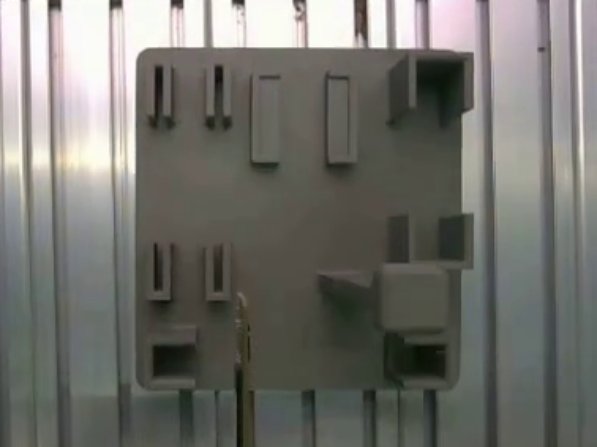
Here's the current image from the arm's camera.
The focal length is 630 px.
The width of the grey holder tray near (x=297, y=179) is 200 mm.
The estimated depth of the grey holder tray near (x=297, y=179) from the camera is 397 mm.
